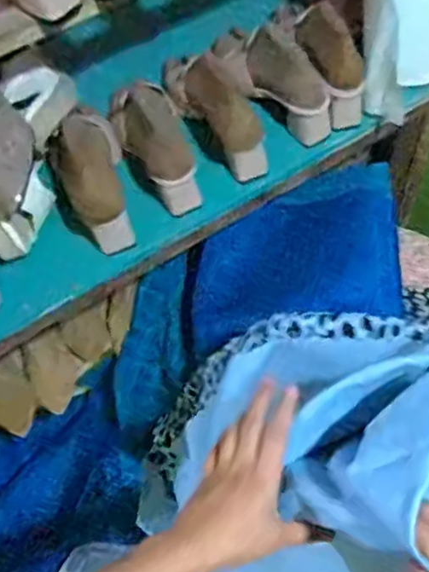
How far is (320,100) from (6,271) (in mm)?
456

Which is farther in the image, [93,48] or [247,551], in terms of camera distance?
[93,48]

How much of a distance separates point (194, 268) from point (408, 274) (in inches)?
13.41

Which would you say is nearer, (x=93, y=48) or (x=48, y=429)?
(x=93, y=48)

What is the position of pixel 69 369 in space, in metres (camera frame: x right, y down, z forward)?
(-0.262, 0.161, 1.228)

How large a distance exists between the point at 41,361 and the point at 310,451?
81.4cm

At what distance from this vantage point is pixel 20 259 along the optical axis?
32.74 inches

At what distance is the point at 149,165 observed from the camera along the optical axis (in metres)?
0.841

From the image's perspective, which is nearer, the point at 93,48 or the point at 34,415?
the point at 93,48

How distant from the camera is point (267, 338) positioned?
72.7 cm

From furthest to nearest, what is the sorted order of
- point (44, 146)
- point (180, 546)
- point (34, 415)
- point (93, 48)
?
point (34, 415), point (93, 48), point (44, 146), point (180, 546)

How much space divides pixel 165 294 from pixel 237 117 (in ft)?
1.239

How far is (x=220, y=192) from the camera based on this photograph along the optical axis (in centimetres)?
85.9

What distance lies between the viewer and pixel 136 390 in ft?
3.833

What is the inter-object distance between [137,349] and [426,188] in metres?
0.595

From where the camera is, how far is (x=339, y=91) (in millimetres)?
857

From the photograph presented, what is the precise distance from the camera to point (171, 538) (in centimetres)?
42.9

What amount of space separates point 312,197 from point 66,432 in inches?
26.00

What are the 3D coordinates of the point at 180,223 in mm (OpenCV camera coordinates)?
(-39, -77, 860)

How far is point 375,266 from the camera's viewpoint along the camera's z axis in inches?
35.38

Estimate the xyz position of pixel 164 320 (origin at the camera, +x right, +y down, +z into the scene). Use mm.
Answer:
(-81, 63, 1123)

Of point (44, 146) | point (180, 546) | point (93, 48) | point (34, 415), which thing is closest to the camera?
point (180, 546)

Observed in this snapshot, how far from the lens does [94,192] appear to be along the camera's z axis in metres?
0.766
